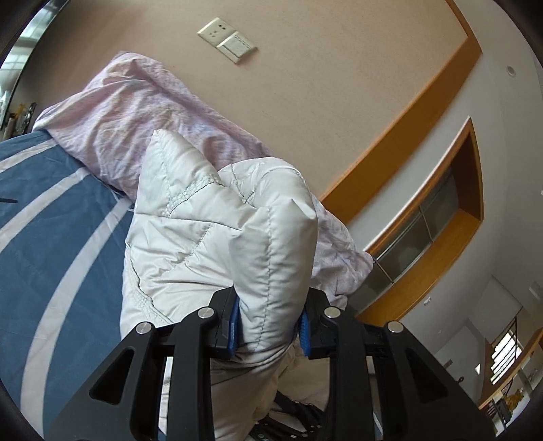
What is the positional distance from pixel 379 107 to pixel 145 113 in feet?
2.439

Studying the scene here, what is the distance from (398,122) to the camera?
0.631m

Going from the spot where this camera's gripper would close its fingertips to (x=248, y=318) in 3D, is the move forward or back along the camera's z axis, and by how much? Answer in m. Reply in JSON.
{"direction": "back", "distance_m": 0.052}

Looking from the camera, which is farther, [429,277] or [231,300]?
[429,277]

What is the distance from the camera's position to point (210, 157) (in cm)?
46.1

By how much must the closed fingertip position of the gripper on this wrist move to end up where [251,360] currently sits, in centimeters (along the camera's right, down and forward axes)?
(-0.8, 2.7, -5.3)

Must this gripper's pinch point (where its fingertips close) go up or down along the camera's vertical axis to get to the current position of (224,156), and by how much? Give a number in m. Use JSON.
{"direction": "up", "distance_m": 0.190}

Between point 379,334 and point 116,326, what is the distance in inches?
11.41

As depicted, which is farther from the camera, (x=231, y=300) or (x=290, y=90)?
(x=290, y=90)

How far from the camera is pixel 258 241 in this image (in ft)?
0.241

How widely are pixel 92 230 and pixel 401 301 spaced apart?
1901 mm

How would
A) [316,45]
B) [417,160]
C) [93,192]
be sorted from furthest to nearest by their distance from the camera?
[417,160] → [316,45] → [93,192]

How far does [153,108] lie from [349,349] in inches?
20.78

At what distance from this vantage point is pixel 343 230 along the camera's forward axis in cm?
66.6

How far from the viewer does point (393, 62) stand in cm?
52.8

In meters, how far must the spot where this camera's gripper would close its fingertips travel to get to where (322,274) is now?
0.565

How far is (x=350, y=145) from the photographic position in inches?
25.93

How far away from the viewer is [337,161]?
678mm

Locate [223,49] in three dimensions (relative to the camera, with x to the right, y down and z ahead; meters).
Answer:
(-0.137, -0.501, 0.447)

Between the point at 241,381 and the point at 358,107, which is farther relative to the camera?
the point at 358,107

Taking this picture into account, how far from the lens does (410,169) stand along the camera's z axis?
0.737 m

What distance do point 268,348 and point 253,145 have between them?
19.98 inches

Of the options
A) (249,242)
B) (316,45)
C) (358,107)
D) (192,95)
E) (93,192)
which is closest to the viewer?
(249,242)

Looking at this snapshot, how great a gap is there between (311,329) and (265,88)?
634mm

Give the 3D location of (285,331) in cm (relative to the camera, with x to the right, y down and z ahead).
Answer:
(0.6, 4.7, 8.0)

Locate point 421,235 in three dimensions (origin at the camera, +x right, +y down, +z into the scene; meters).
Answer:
(1.227, 0.125, 1.383)

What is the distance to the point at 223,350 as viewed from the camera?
6.0 centimetres
